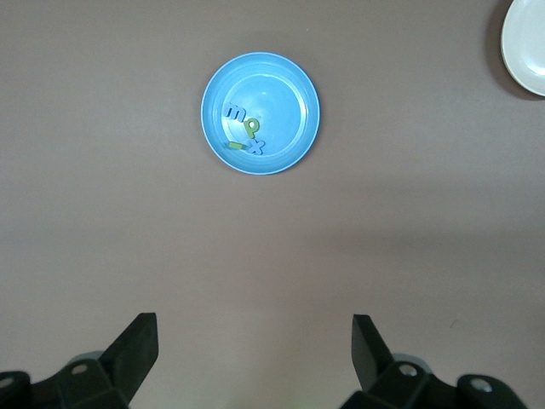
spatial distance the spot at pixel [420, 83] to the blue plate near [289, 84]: 0.22 metres
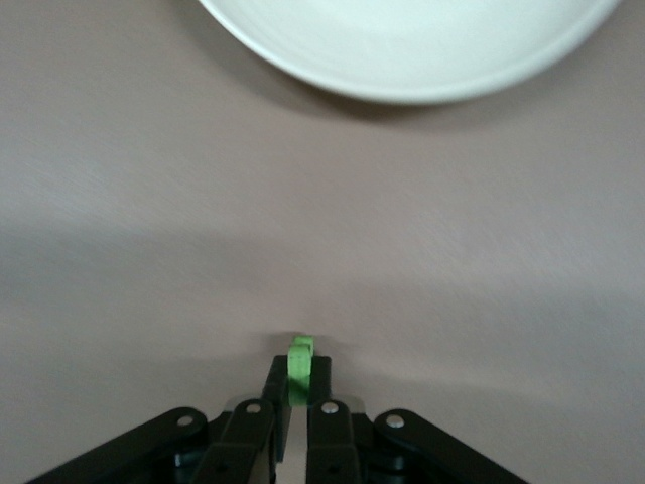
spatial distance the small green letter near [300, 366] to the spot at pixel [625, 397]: 0.14 metres
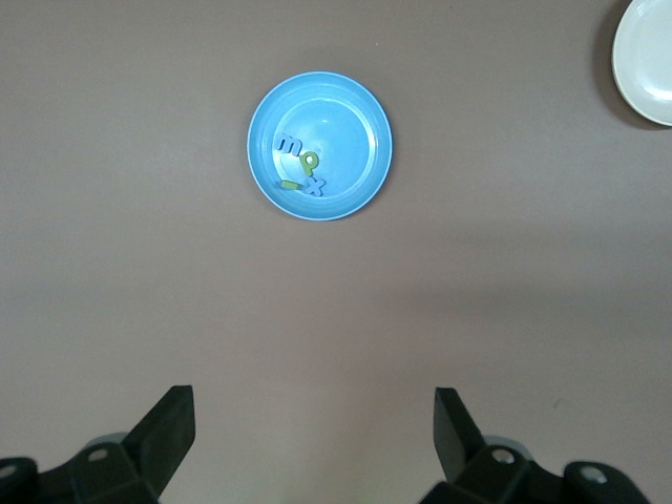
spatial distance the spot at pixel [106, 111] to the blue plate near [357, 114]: 0.36 metres
